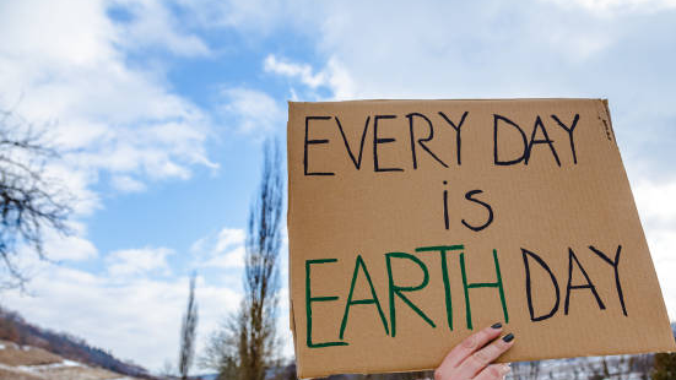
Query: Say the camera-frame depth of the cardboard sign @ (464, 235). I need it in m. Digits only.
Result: 0.538
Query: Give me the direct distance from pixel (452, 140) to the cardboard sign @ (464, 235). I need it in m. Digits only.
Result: 0.132
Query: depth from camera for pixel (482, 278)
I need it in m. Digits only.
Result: 0.522
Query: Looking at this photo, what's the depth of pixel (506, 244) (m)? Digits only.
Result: 0.535
